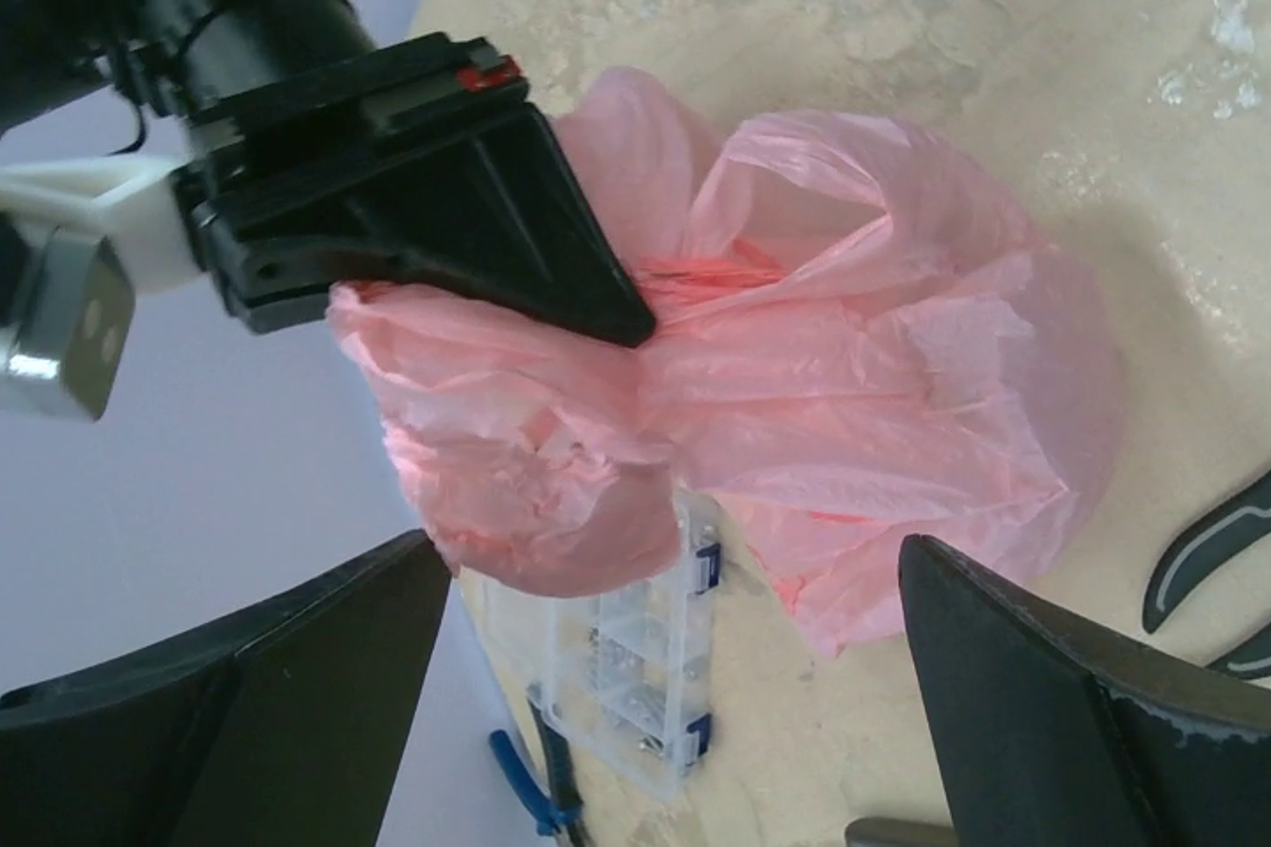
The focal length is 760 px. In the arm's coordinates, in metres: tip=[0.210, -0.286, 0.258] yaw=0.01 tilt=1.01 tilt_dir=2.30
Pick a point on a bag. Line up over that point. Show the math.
Bag: pixel (869, 389)
Where the gripper would land: (970, 470)
Gap right in the image ≈ -0.026 m
Gap up in the image ≈ 0.024 m
Image right, in the arm's axes = (cos(yaw), sin(yaw)) = (cos(0.01), sin(0.01)) = (1.000, 0.010)
Image up, in the arm's axes = (-sin(yaw), cos(yaw)) = (-0.010, 1.000)
Move = gap right × image right + gap up × image up = -0.026 × (1.000, 0.010) + 0.024 × (-0.010, 1.000) = (-0.026, 0.024) m
Target = tip + move = (0.210, -0.286) + (-0.026, 0.024) = (0.184, -0.262) m
Distance to move = √((-0.026)² + 0.024²) = 0.035 m
Lined up already (within 0.02 m)? 0.035 ≥ 0.02, so no
